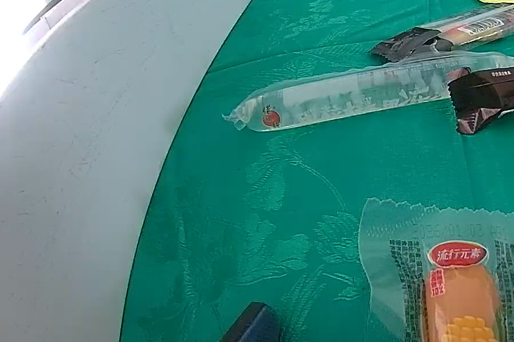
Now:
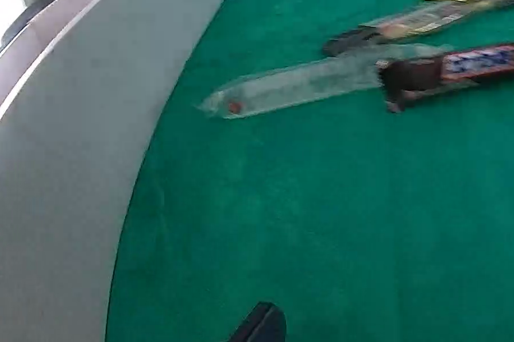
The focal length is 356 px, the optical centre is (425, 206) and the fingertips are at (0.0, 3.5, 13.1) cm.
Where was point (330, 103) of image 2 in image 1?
[388, 118]
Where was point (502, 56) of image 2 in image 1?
out of view
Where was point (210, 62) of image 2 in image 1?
[239, 65]
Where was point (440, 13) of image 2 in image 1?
[504, 18]
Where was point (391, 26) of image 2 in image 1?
[454, 30]
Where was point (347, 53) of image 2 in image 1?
[408, 59]
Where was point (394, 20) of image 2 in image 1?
[455, 24]
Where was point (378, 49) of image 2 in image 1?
[444, 56]
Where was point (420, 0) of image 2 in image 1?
[478, 3]
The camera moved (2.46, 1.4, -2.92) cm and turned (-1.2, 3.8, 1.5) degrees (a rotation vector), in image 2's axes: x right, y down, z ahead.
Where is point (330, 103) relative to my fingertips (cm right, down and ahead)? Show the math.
Same point in image 1: (388, 118)
Lens distortion: too large to triangulate
Depth ≈ 19.9 cm
Right of the camera ≈ -5.6 cm
Down from the camera ≈ -6.1 cm
Offset = (right, down, depth) − fingertips = (-5.6, -6.1, 19.9) − (0.0, 3.5, 13.1) = (-5.6, -9.6, 6.8) cm
Between the fingers? no
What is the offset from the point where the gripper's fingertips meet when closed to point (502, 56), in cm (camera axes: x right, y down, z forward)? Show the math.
Same point in image 1: out of view, so can't triangulate
Depth ≈ 19.8 cm
Right of the camera ≈ 4.7 cm
Down from the camera ≈ -9.1 cm
Offset = (right, down, depth) − fingertips = (4.7, -9.1, 19.8) − (0.0, 3.5, 13.1) = (4.7, -12.6, 6.7) cm
Between the fingers? no
